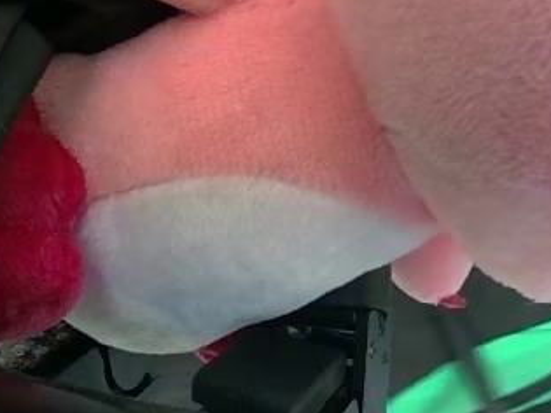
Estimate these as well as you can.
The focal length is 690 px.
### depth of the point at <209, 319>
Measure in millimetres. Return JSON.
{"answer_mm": 95}

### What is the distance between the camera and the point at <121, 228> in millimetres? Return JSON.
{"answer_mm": 87}

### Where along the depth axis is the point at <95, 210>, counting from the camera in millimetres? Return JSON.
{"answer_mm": 87}

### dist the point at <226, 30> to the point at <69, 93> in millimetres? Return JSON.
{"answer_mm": 23}

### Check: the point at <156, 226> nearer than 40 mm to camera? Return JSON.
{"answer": false}

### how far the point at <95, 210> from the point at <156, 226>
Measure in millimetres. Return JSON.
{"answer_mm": 8}

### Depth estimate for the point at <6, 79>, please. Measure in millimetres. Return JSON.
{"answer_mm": 77}

